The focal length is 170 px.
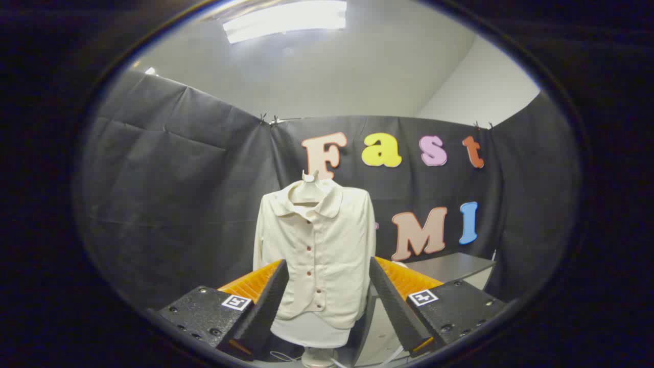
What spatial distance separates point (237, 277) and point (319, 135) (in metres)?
1.006

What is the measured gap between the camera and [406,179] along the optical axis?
2.906ft

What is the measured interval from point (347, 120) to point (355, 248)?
0.909m

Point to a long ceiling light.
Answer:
(286, 20)

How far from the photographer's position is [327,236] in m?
0.506

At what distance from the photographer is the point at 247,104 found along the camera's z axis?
1971mm

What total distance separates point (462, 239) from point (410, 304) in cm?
108.1

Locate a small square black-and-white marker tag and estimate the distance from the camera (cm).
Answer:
(236,302), 6.0 cm

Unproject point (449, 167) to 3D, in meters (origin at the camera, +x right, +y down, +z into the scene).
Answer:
(0.753, -0.172, 0.876)

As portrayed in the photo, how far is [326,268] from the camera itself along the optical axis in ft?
1.548

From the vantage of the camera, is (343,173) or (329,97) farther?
(329,97)

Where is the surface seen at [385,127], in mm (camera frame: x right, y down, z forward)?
(347, -471, 980)

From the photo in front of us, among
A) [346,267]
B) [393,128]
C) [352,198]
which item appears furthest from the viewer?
[393,128]

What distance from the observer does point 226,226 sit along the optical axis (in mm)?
587

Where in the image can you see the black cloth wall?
[173,204]

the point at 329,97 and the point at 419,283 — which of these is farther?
the point at 329,97

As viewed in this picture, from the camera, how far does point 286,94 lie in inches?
76.74

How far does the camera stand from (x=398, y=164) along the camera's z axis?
0.908 m

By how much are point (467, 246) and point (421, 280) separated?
1101 mm

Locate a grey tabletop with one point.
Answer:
(449, 266)

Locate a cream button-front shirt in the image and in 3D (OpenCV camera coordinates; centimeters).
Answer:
(318, 255), at (-4.4, 23.5, 49.0)

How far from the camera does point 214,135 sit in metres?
0.577

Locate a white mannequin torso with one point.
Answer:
[310, 331]
